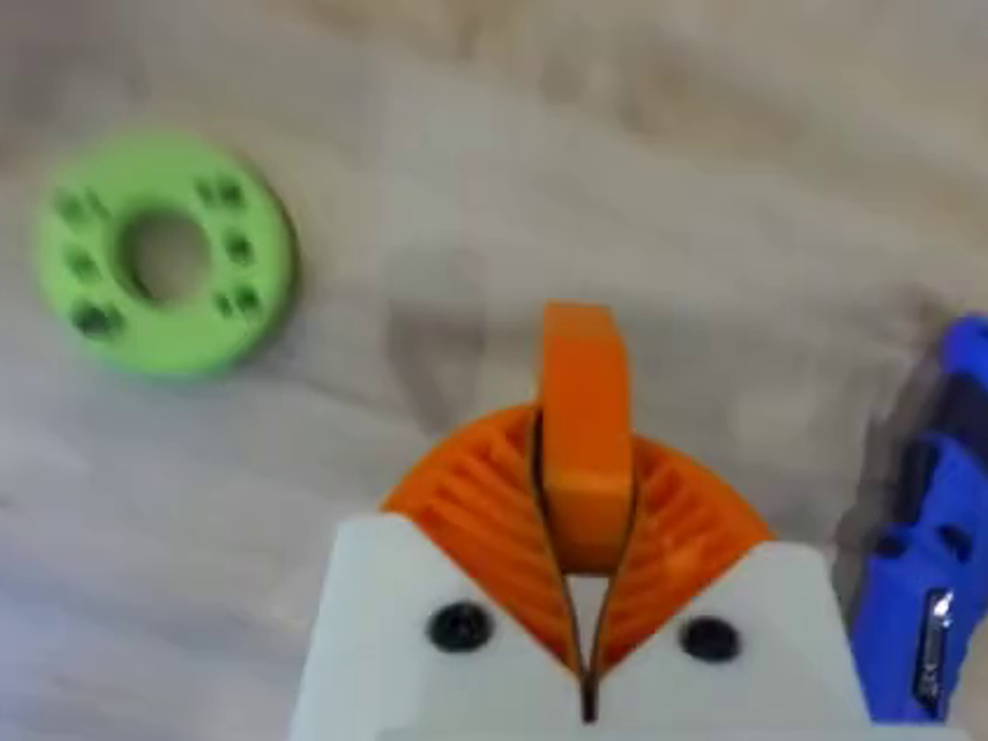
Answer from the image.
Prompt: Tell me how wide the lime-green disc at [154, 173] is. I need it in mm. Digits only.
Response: 90

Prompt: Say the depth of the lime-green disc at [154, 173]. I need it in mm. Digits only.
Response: 312

